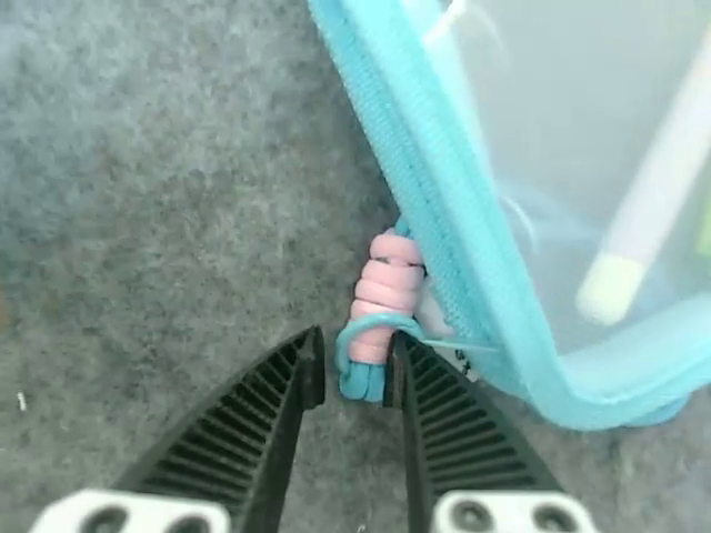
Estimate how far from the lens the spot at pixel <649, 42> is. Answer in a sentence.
I'd say 130mm.
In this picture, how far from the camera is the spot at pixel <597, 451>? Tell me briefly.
Looks like 135mm.
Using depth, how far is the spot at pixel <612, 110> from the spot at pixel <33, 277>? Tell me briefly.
About 152mm.
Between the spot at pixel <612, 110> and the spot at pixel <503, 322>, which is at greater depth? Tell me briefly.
The spot at pixel <612, 110>.
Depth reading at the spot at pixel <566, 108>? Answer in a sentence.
It's 129mm away.
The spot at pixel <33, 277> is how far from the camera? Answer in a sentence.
I'd estimate 124mm.
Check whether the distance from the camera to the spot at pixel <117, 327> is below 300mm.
yes
